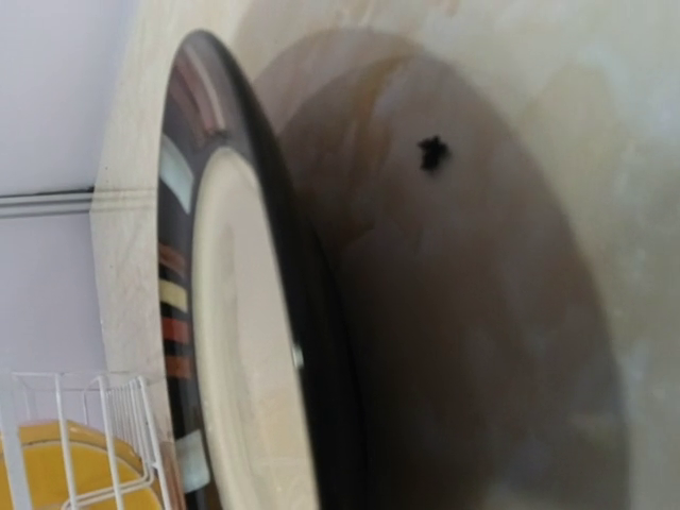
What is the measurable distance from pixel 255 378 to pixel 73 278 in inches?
31.49

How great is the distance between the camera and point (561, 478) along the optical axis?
90 millimetres

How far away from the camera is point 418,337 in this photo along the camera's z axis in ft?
0.41

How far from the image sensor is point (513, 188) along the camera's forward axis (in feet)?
0.32

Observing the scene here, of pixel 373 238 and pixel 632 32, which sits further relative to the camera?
pixel 373 238

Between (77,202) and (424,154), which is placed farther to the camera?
(77,202)

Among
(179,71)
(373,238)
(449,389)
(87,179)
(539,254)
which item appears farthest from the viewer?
(87,179)

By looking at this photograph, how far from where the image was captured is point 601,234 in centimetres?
8.1

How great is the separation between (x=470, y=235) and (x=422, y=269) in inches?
0.69

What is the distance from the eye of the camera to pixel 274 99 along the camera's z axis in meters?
0.18

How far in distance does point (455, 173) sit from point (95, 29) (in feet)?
1.60

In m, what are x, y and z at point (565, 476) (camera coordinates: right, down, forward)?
(0.042, 0.040, 0.089)

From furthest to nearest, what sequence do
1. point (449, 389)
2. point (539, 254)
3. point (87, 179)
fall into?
point (87, 179) > point (449, 389) > point (539, 254)

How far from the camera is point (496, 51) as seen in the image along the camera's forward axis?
0.316 ft

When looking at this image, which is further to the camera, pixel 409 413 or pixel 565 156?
pixel 409 413

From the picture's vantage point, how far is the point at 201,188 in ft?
0.68

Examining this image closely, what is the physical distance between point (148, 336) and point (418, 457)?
37.1 centimetres

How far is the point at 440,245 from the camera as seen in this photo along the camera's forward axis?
0.12m

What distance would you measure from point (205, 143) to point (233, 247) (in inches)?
1.53

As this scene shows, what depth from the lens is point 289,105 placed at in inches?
6.83

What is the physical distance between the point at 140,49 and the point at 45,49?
0.17 m

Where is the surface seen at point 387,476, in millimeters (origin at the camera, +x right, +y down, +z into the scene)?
(14, 60, 140)

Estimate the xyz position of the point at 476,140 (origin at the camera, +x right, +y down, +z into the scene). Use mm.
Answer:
(28, -22, 103)
